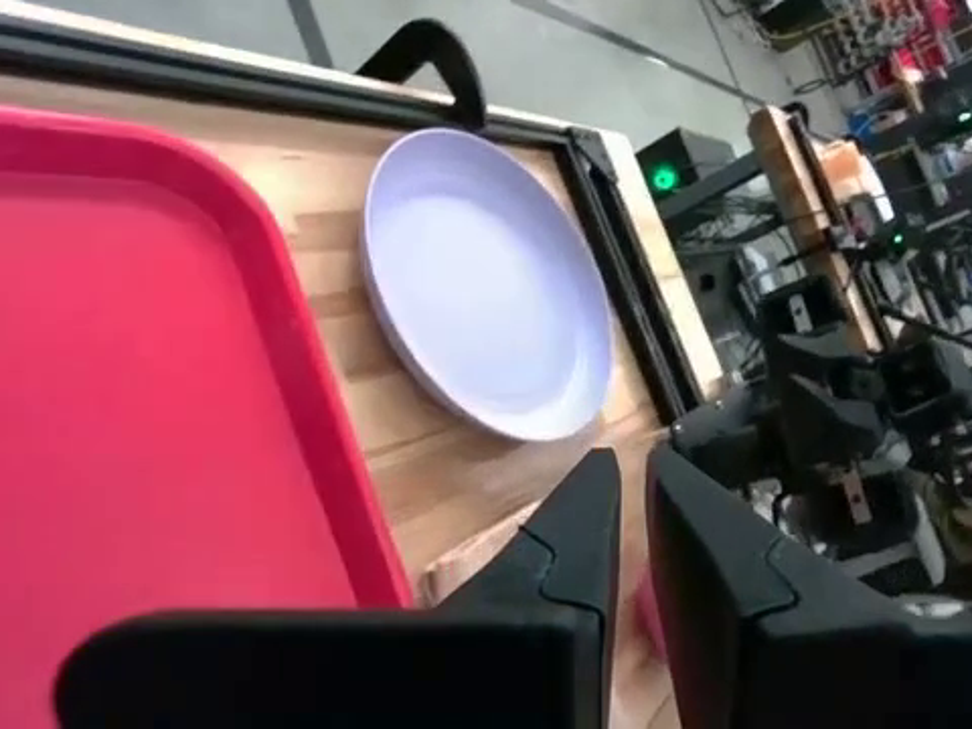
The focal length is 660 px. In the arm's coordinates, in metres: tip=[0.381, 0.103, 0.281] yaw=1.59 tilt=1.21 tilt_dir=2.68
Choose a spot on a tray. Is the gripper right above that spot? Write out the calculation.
Tray: pixel (150, 478)
Spot straight below the gripper: (50, 687)
Gap right in the image ≈ 0.002 m
Gap up in the image ≈ 0.089 m
Image right, in the arm's axes = (cos(yaw), sin(yaw)) = (cos(1.59), sin(1.59)) = (-0.019, 1.000)
Image up, in the arm's axes = (-sin(yaw), cos(yaw)) = (-1.000, -0.019)
Move = gap right × image right + gap up × image up = 0.002 × (-0.019, 1.000) + 0.089 × (-1.000, -0.019) = (-0.089, 0.000) m
Target = tip + move = (0.381, 0.103) + (-0.089, 0.000) = (0.292, 0.103) m
Length of the move = √((-0.089)² + 0.000²) = 0.089 m
Lined up (within 0.02 m)? 0.089 ≥ 0.02, so no
